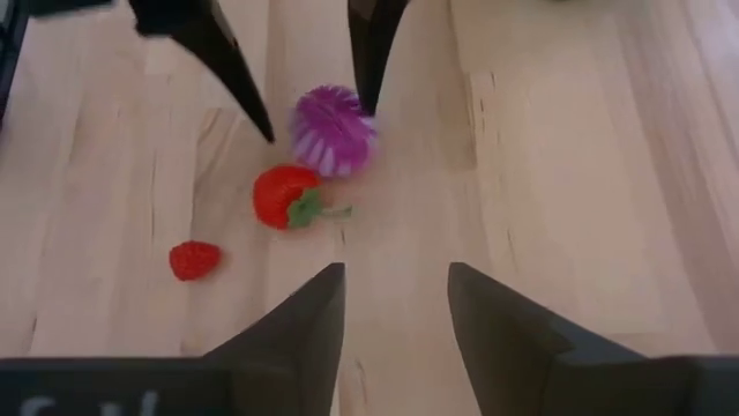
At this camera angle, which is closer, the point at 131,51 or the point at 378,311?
the point at 378,311

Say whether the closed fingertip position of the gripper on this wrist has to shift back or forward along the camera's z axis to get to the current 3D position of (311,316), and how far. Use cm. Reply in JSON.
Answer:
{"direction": "back", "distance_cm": 3.8}

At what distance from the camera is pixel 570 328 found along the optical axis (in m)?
0.067

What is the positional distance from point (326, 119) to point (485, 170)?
0.106 meters

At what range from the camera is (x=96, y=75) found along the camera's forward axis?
0.908 ft

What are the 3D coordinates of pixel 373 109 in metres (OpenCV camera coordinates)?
(0.004, -0.055, 0.203)

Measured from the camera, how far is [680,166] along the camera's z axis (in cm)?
23.3

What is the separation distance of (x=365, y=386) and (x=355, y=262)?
68 mm

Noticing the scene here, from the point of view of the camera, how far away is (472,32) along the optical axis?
270 millimetres

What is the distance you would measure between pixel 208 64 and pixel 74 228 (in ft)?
0.543

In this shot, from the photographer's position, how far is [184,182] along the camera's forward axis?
0.809 feet

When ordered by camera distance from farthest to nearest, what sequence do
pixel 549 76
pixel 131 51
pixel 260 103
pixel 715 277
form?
pixel 131 51 > pixel 549 76 > pixel 715 277 > pixel 260 103

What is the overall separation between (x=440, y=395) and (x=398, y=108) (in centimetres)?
17.9

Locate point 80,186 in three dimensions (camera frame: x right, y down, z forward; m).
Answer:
(-0.193, -0.016, 0.250)

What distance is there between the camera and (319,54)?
0.271 m

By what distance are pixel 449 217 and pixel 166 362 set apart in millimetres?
208

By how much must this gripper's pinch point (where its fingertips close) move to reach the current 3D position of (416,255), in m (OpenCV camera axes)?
(0.019, 0.008, 0.115)

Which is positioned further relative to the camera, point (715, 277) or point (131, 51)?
point (131, 51)

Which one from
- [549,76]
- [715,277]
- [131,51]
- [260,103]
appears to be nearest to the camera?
[260,103]

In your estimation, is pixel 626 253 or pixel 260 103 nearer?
pixel 260 103

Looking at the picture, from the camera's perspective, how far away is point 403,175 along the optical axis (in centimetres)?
24.0

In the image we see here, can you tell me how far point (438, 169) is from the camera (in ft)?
0.788

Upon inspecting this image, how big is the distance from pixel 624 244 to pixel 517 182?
0.071 meters

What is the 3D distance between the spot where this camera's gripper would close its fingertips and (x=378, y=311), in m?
0.114

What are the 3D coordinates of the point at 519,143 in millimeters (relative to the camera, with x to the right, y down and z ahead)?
(99, -43, 242)

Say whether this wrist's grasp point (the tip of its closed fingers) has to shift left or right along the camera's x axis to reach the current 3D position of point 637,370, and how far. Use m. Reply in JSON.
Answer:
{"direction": "right", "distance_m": 0.021}

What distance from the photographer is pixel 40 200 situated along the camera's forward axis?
249mm
